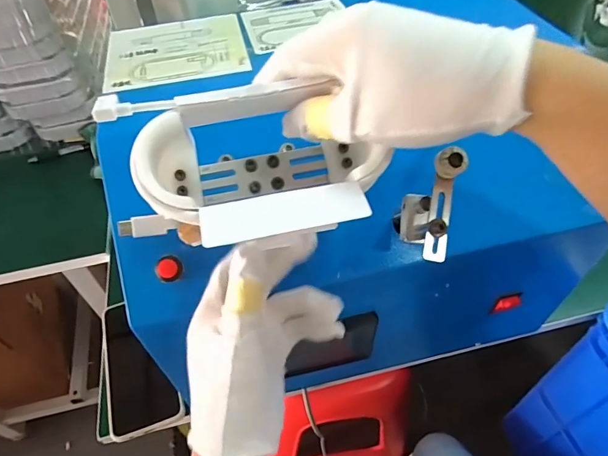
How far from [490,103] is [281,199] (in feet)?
0.335

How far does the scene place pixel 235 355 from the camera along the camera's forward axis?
8.74 inches

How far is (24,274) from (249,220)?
1.007 m

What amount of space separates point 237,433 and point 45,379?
1193mm

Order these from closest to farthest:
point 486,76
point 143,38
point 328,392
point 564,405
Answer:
point 486,76 < point 143,38 < point 564,405 < point 328,392

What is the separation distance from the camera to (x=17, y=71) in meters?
0.658

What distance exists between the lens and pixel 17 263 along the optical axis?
751 millimetres

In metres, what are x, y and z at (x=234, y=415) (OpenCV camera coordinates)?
(-0.038, 0.102, 0.222)

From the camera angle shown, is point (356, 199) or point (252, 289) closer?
point (356, 199)

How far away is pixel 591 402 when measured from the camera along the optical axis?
1.781 feet

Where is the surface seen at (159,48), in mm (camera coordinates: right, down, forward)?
(-137, -169, 390)

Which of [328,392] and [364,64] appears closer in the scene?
[364,64]

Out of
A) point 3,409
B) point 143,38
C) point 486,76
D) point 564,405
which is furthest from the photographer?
point 3,409

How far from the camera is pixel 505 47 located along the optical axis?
0.172m

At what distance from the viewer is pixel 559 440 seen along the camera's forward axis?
2.041 ft

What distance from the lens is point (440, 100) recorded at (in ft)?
0.590

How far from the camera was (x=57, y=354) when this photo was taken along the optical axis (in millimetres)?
1215

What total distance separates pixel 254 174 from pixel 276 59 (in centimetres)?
7.7

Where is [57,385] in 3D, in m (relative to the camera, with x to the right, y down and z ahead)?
(-0.724, 0.463, 1.179)

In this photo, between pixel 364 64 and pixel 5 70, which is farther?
pixel 5 70

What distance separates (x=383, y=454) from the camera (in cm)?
89.0

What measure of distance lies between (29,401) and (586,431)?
4.169 feet

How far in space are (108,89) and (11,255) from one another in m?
0.574
